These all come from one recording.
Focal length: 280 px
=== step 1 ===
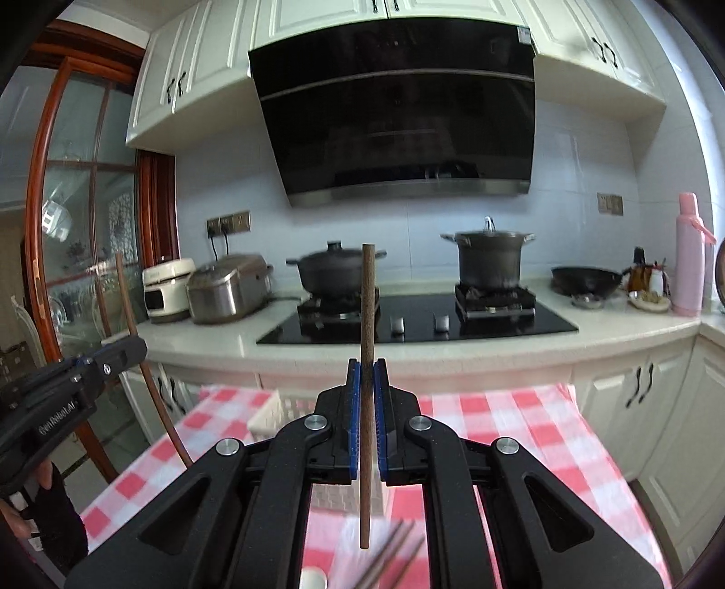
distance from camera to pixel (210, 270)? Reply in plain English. Looking through the camera, pixel (210, 270) is about 83.8 centimetres away.
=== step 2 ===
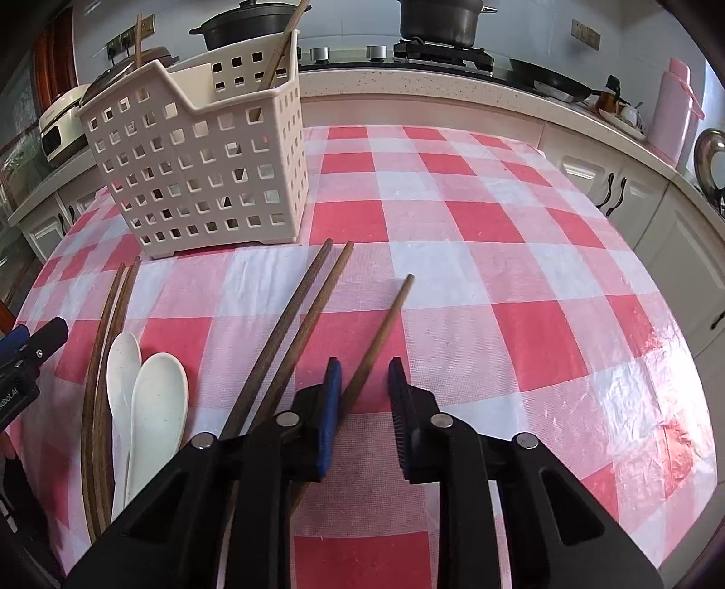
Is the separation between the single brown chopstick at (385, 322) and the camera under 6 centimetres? no
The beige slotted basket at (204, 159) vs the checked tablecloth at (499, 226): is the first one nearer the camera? yes
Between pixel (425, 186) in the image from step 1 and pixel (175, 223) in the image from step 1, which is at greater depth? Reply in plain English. Of pixel (425, 186) in the image from step 1 and pixel (175, 223) in the image from step 1, the camera is farther from pixel (175, 223) in the image from step 1.
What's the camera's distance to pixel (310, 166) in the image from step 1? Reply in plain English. The range from the camera to pixel (310, 166) in the image from step 1 is 88.9 centimetres.
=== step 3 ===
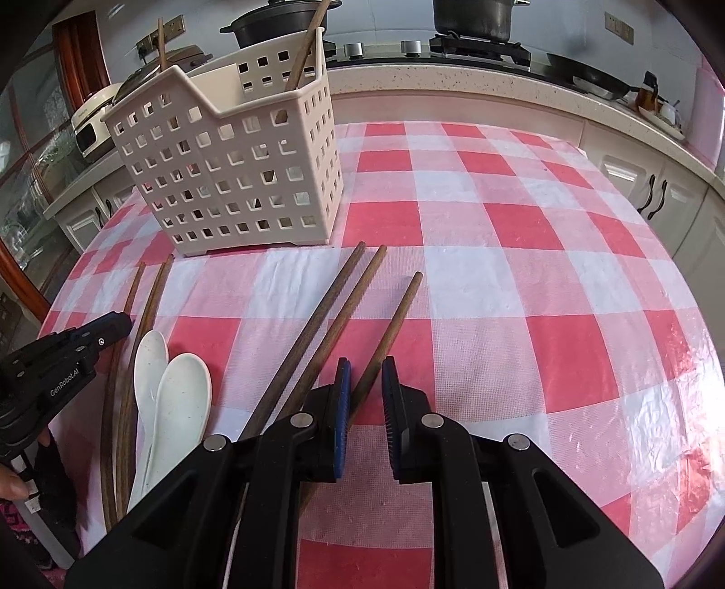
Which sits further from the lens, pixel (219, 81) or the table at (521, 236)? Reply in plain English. Of the table at (521, 236) and pixel (219, 81), the one sitting further away is the table at (521, 236).
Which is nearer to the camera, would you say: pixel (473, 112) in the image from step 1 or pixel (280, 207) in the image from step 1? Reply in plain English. In the comparison between pixel (473, 112) in the image from step 1 and pixel (280, 207) in the image from step 1, the closer to the camera is pixel (473, 112) in the image from step 1.
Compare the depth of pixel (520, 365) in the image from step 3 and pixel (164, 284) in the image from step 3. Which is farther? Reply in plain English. In terms of distance to the camera, between pixel (520, 365) in the image from step 3 and pixel (164, 284) in the image from step 3 the larger belongs to pixel (164, 284) in the image from step 3.
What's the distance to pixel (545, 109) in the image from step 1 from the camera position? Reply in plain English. From the lens, pixel (545, 109) in the image from step 1 is about 81.0 centimetres away.
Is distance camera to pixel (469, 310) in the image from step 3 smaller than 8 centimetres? no
